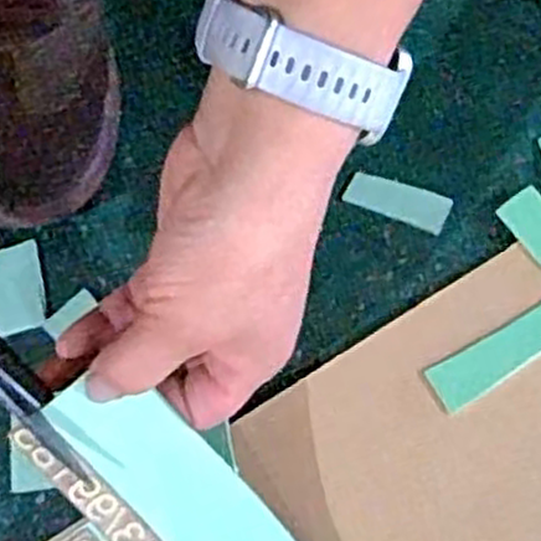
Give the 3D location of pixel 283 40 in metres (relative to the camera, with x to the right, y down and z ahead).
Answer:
(0.004, -0.068, 0.252)

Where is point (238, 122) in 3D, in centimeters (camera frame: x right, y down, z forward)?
(-0.9, -4.6, 26.7)

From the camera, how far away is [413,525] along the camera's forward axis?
346 millimetres

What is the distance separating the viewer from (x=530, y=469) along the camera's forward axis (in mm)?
347

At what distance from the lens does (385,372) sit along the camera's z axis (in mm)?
371

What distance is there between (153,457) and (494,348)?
0.148 metres

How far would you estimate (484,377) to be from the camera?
1.181 feet

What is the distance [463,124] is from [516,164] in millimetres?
32

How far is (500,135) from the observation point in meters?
0.409

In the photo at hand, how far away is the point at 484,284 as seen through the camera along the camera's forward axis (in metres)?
0.379

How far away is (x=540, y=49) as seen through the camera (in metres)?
0.406

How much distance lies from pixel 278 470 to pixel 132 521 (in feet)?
0.203

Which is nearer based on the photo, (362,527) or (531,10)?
(362,527)

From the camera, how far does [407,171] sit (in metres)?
0.409

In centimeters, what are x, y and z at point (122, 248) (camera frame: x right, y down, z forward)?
(-6.9, -1.1, 41.7)

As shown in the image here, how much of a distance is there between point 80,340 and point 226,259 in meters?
0.091

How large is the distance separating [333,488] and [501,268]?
4.79 inches

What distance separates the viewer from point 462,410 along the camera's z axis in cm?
35.9

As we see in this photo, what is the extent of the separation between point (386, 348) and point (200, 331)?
0.123 m
